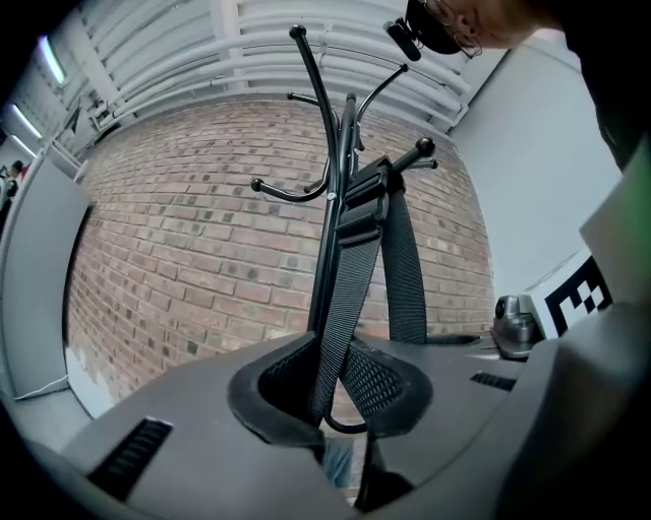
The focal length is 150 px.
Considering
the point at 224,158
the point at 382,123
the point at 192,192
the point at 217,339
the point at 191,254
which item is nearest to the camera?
the point at 217,339

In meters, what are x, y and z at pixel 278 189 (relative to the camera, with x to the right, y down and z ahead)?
(-0.068, -0.101, 0.208)

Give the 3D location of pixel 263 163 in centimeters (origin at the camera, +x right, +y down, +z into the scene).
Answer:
(-25.7, -40.6, 56.7)

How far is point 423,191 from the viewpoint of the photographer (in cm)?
63.8

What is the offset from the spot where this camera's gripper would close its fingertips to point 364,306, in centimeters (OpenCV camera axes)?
(12.0, 10.0, 36.0)

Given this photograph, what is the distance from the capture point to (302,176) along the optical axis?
56.7 centimetres

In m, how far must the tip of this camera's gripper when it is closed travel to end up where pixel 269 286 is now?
0.385

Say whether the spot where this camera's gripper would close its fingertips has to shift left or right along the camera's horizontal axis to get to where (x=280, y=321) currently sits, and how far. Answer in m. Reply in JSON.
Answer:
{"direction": "left", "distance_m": 0.139}

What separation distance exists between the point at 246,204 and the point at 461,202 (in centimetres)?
107.4

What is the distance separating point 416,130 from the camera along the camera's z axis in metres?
0.822

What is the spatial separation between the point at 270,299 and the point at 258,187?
1.092 feet

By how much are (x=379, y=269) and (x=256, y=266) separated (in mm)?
405

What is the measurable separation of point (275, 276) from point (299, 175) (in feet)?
1.341

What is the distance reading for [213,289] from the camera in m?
0.423

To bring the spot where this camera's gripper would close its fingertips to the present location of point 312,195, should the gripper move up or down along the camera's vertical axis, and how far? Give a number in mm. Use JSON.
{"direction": "up", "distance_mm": 146}

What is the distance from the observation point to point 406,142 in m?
0.742

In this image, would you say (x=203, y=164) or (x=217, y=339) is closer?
(x=217, y=339)

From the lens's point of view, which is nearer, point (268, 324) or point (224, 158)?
point (268, 324)

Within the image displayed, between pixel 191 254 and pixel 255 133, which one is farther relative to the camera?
pixel 255 133

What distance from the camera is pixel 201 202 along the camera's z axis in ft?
1.610

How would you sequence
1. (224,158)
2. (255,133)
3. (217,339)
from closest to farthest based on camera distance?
1. (217,339)
2. (224,158)
3. (255,133)

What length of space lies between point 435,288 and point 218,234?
0.828m

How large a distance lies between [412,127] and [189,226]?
1.468 m

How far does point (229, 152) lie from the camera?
56.6cm

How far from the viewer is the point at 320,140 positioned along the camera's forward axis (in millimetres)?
640

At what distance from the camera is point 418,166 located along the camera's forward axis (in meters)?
0.257

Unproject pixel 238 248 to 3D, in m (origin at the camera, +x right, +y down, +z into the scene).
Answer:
(-0.282, -0.033, 0.466)
